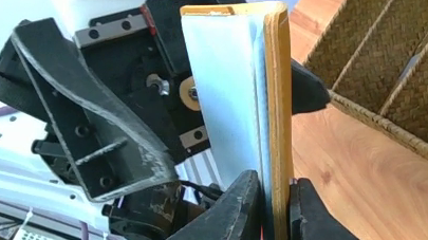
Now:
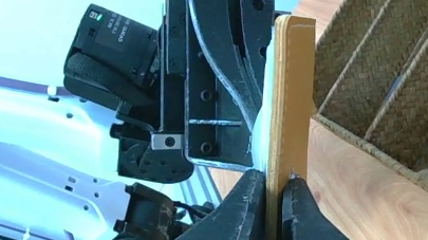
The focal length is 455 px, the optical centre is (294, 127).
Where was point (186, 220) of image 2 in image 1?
[192, 200]
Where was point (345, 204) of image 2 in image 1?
[356, 184]
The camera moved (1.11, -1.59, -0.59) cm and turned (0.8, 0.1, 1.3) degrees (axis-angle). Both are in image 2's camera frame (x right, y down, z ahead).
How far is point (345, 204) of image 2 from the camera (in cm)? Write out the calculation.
In image 1: (356, 184)
Lens distortion: small
Without the rotation = (356, 184) rotated by (-0.8, -0.1, -1.3) degrees = (357, 189)
Disparity in y = 189 - 204 = -15 px
Pixels from centre = 189 - 127 = 62 px
Depth = (focal length × move down - pixels from centre × move ahead) / disparity = (455 × (-1.59) - 62 × (-0.59)) / (-15) = (-723.45 - (-36.58)) / (-15) = -686.87 / (-15) = 45.8 cm
